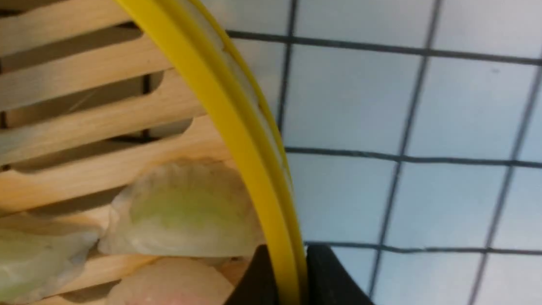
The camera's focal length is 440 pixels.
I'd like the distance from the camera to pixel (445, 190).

About 0.175 m.

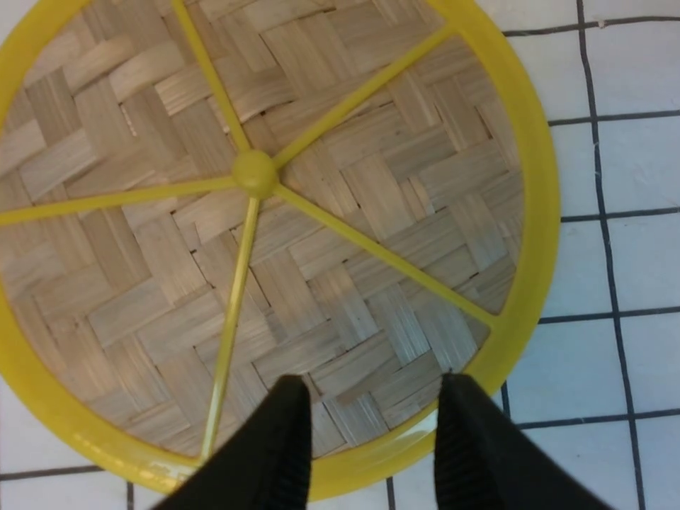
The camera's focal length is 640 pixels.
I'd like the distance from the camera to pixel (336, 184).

About 0.215 m.

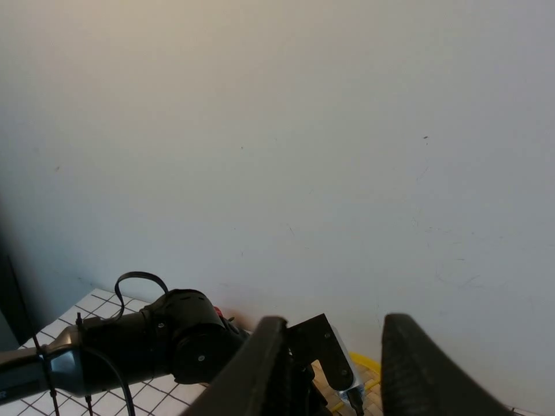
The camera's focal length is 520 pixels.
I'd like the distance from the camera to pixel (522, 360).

About 0.675 m.

